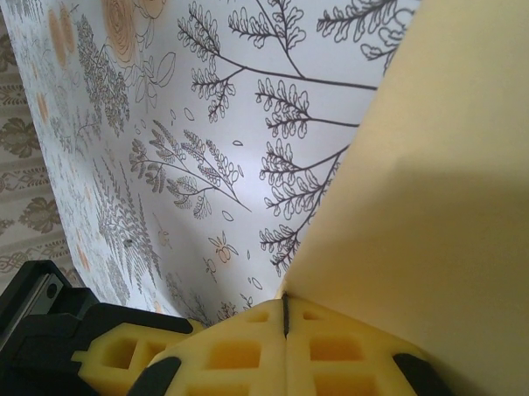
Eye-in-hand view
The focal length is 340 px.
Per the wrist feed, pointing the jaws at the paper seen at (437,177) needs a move up.
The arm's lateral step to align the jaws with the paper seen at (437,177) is 2 centimetres right.
